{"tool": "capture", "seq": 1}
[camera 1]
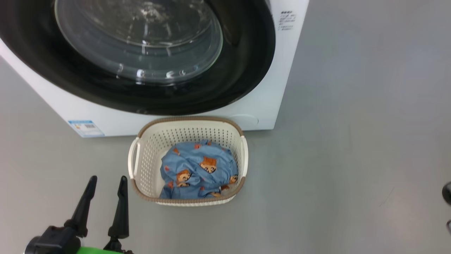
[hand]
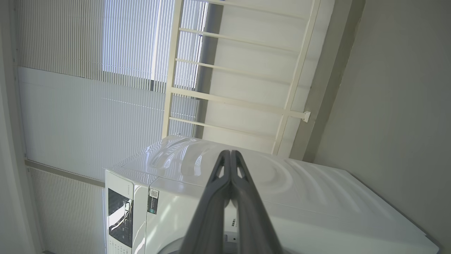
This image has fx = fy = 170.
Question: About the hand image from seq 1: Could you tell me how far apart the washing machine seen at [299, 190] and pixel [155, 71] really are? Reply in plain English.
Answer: They're about 1206 mm apart.

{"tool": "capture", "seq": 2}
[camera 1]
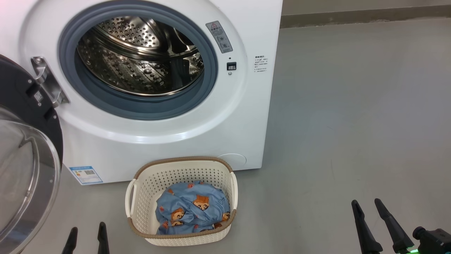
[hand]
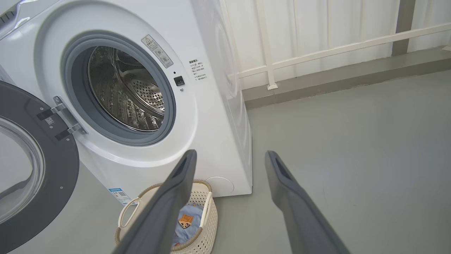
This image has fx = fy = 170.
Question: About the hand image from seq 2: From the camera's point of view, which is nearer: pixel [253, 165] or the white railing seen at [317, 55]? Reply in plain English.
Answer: That's pixel [253, 165].

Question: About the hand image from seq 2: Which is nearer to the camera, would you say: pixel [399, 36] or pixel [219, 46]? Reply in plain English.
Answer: Pixel [219, 46] is closest.

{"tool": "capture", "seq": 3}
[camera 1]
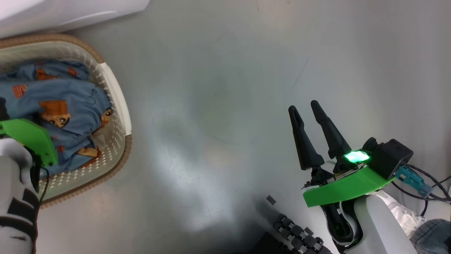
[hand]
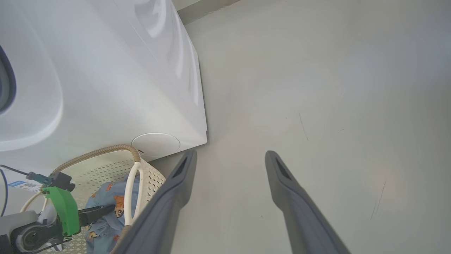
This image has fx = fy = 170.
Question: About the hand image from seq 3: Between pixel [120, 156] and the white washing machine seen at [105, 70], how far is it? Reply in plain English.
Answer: Estimated: 219 mm.

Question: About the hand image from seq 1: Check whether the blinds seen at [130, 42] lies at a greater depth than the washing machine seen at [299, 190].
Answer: Yep.

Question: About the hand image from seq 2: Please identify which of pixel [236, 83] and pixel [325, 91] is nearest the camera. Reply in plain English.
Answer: Pretty sure it's pixel [236, 83].

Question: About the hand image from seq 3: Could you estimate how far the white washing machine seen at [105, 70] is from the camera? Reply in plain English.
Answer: The white washing machine seen at [105, 70] sits about 225 mm away.

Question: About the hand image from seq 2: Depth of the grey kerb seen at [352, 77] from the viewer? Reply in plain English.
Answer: It's roughly 1046 mm from the lens.

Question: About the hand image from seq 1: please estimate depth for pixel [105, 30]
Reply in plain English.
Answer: 1195 mm.

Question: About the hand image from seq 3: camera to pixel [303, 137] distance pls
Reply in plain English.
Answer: It's about 382 mm away.

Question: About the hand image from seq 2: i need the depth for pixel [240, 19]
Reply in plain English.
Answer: The camera is 981 mm from pixel [240, 19].

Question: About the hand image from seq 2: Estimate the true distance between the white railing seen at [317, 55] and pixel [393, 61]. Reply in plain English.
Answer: Around 486 mm.

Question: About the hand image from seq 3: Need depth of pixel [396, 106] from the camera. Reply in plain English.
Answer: About 352 mm from the camera.

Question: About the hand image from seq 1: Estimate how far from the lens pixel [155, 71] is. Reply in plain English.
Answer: 1246 mm or so.

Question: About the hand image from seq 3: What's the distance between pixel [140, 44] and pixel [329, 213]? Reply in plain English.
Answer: Somewhere around 410 mm.

